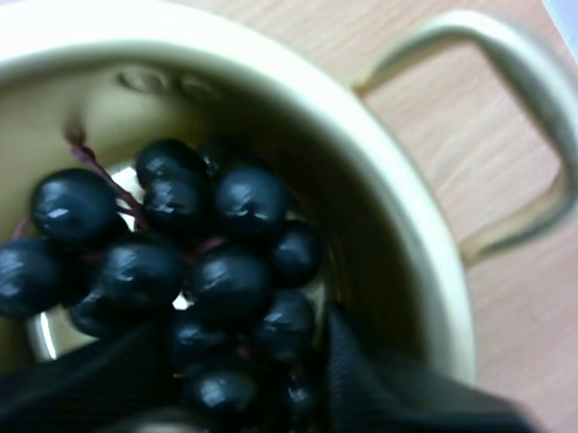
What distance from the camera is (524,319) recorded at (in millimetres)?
159

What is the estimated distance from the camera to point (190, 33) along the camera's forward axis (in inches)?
3.01

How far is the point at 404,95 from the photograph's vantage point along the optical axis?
0.155m

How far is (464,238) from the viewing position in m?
0.158

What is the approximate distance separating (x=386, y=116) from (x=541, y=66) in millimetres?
77

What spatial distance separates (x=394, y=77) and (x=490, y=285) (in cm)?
10.4

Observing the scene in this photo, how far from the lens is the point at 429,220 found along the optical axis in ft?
0.252

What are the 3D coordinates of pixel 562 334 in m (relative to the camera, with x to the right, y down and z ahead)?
(0.125, 0.053, 0.159)

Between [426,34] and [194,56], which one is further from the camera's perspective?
[426,34]

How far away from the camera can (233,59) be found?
78 mm

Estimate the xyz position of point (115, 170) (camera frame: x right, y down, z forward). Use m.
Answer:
(-0.072, -0.021, 0.142)

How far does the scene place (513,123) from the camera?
0.520 feet

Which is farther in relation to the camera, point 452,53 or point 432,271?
point 452,53

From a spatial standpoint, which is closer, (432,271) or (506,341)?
(432,271)

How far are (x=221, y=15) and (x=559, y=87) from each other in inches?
6.17

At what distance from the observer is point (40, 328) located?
5.71 inches

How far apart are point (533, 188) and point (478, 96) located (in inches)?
1.96
